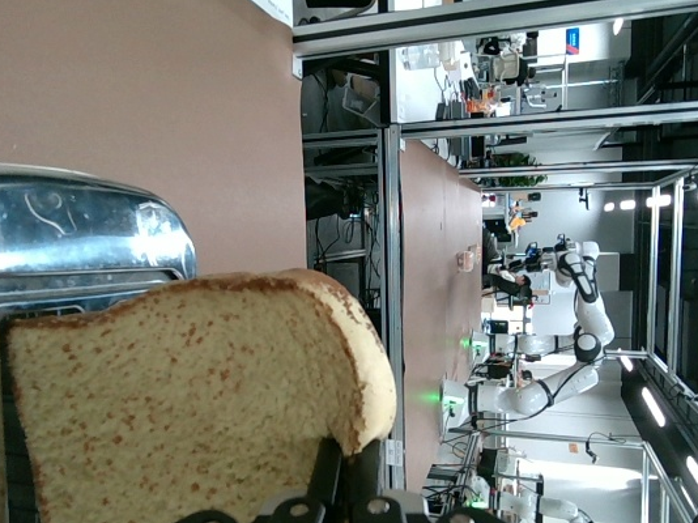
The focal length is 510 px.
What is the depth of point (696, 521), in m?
1.29
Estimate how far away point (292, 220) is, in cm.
78.0
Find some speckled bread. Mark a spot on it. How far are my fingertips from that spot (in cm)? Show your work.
Where the fingertips would meet: pixel (350, 466), depth ≈ 16.4 cm
Speckled bread: pixel (175, 403), depth ≈ 15.7 cm
Ahead = object depth − fingertip depth = 15.7 − 16.4 = -0.7 cm
Right of the fingertips ≈ -5.4 cm
Down from the fingertips ≈ -2.2 cm
Total distance = √(ahead² + right² + down²) = √((-0.7)² + (-5.4)² + (-2.2)²) = 5.9 cm
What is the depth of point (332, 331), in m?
0.15
